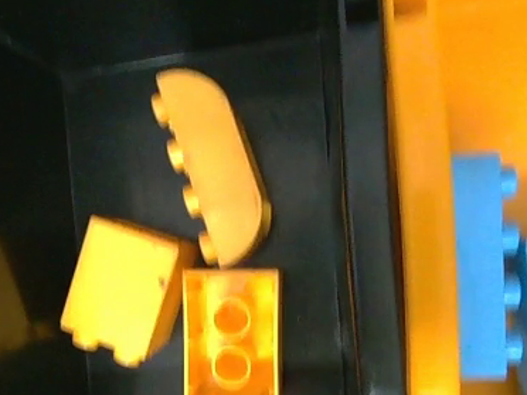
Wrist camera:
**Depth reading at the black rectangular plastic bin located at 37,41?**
183 mm.

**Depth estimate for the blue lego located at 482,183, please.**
156 mm.

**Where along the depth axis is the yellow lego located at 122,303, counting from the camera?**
183 mm.

